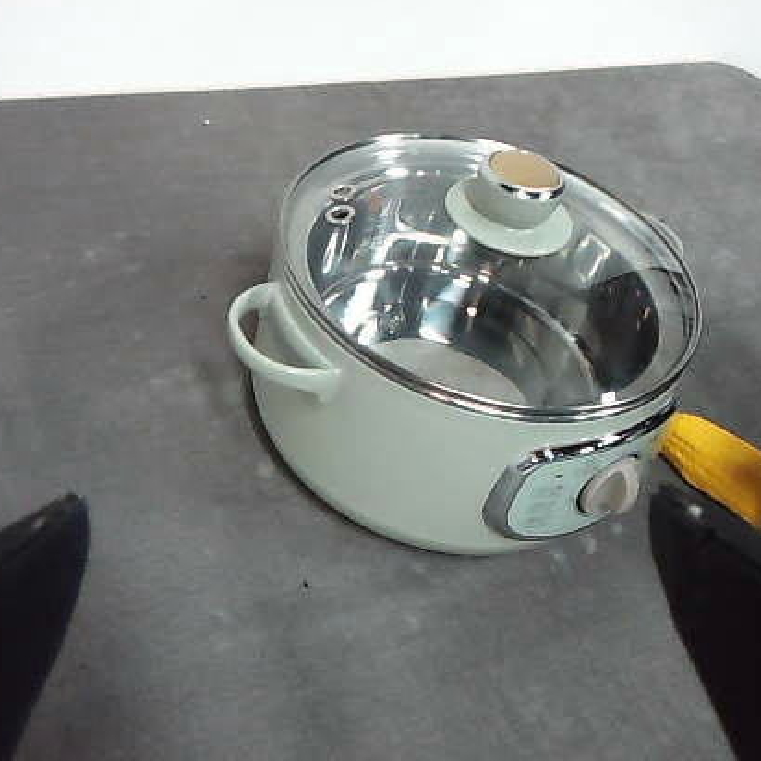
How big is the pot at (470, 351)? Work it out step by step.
Physical size ~ 21.7 cm
Edge pixels: (274, 257), (658, 437)
Size in the image = sqrt((658 - 274)**2 + (437 - 257)**2) = 424 px
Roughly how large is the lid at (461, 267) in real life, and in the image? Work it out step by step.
Physical size ~ 23.5 cm
Edge pixels: (282, 208), (694, 345)
Size in the image = sqrt((694 - 282)**2 + (345 - 208)**2) = 434 px
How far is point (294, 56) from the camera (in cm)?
84.4
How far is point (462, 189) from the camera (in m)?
0.451
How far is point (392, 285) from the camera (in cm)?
56.8
